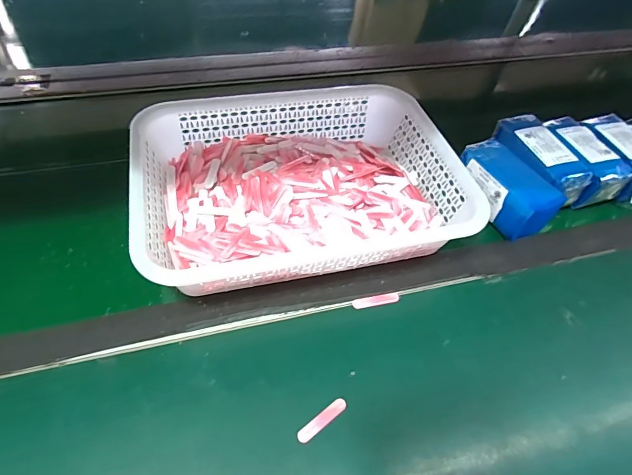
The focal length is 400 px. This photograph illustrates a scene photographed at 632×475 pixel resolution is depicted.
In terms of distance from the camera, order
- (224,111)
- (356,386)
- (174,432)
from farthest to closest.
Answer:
(224,111) > (356,386) > (174,432)

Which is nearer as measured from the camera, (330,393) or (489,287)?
(330,393)

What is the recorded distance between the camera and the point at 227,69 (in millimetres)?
697

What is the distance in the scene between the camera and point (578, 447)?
14.53 inches

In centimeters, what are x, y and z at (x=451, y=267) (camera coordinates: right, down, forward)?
(15.5, 3.4, 47.2)

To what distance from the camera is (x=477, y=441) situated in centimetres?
36.1

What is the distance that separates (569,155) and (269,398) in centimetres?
47.7

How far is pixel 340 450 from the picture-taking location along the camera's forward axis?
1.132 feet

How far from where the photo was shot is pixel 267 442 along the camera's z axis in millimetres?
341

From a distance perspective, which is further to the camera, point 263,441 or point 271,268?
point 271,268

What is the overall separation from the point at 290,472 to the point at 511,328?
0.874 feet

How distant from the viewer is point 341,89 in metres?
0.543

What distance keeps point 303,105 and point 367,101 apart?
0.090 meters

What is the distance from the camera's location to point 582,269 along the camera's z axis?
490mm

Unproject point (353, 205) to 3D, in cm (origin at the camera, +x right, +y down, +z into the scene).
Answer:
(4.4, -3.8, 48.7)

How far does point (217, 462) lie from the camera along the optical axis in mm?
328

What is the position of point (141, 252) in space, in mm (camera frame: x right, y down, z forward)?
(-157, 14, 355)

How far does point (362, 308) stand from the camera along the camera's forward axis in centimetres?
42.5

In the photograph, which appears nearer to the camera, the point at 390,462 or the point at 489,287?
the point at 390,462

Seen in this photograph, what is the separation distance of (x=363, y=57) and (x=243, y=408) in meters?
0.665

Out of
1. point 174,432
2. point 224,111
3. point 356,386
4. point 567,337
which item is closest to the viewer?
point 174,432

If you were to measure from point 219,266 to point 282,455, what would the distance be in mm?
180

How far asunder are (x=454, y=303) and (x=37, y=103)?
0.642 metres
